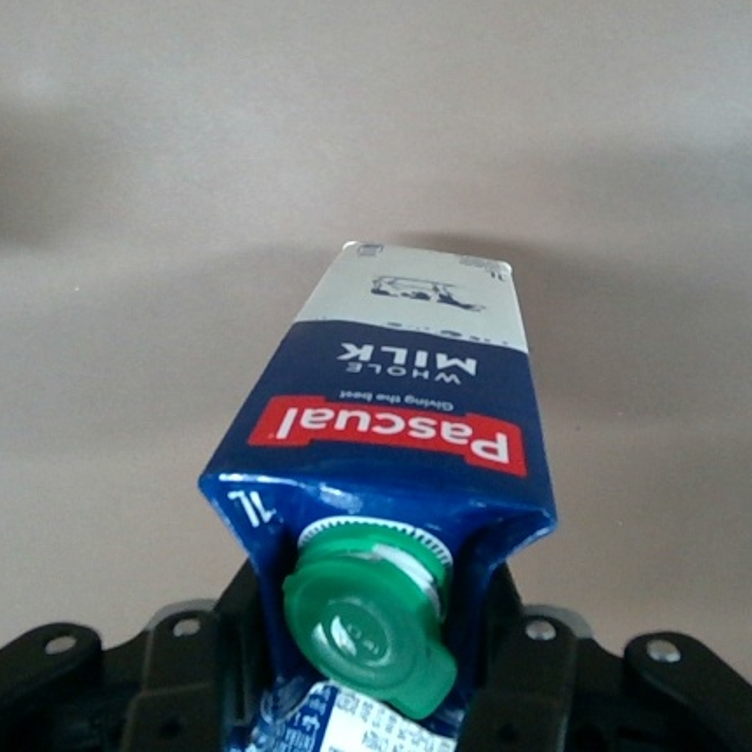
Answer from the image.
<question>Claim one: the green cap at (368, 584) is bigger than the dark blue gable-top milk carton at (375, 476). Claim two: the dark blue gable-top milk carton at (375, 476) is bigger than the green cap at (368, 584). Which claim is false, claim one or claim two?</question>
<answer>Claim one</answer>
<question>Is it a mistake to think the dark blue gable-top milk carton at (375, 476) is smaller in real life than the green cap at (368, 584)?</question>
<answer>Yes</answer>
